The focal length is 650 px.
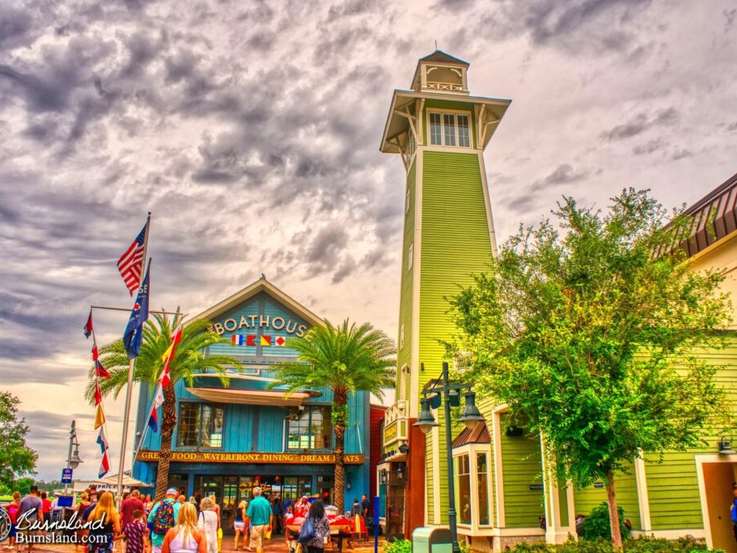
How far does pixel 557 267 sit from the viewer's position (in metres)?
15.1

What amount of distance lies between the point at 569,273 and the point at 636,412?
3611mm

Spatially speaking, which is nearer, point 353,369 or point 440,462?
point 440,462

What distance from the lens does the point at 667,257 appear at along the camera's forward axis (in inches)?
571

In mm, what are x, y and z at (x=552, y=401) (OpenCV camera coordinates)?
(3719, 2540, 13081)

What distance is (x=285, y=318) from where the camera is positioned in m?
36.7

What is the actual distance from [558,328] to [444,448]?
11292 millimetres

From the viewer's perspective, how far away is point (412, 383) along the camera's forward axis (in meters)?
25.7

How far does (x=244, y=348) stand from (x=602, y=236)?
81.1 feet

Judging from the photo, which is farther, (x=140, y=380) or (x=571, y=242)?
(x=140, y=380)

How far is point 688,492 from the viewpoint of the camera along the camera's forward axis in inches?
609

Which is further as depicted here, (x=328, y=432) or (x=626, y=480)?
(x=328, y=432)

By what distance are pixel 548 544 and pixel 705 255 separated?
11.1 metres

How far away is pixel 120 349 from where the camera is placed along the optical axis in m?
30.7

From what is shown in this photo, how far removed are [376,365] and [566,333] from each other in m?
19.1

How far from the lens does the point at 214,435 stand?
1336 inches

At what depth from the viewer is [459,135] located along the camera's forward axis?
1219 inches

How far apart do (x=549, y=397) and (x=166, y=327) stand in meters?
22.3

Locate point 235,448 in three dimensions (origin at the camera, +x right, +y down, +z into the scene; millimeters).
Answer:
(-6852, 8867, 33811)

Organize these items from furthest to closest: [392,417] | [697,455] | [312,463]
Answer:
[312,463] → [392,417] → [697,455]

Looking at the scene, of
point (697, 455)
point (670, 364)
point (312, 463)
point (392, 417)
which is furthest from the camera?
point (312, 463)

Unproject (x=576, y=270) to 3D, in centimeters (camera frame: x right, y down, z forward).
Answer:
(476, -13, 1477)

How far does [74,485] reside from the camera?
99.5 ft
